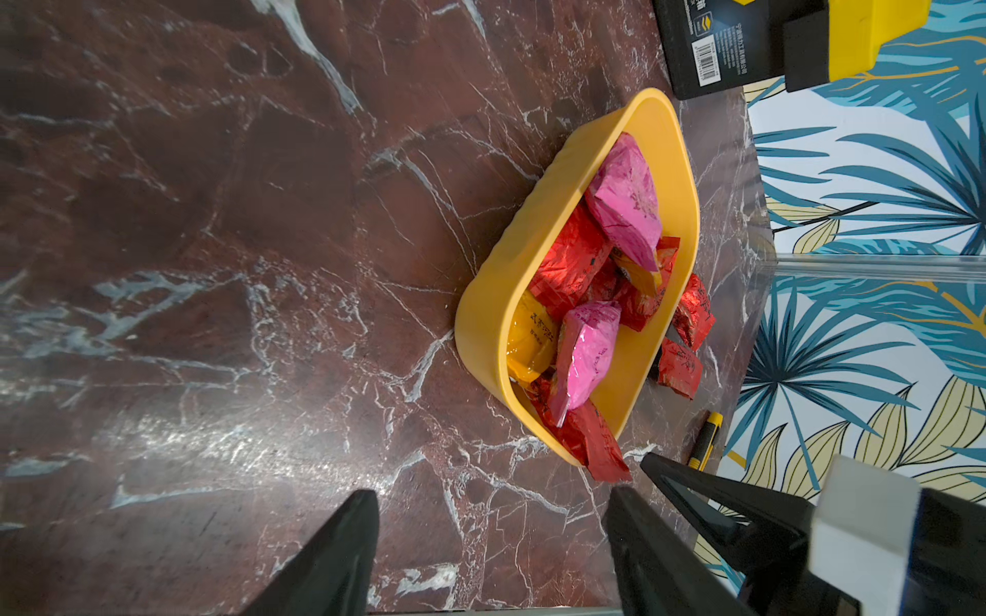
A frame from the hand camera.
<question>Work out how far the gripper fingertips are from the black label.</question>
<answer>42.9 cm</answer>
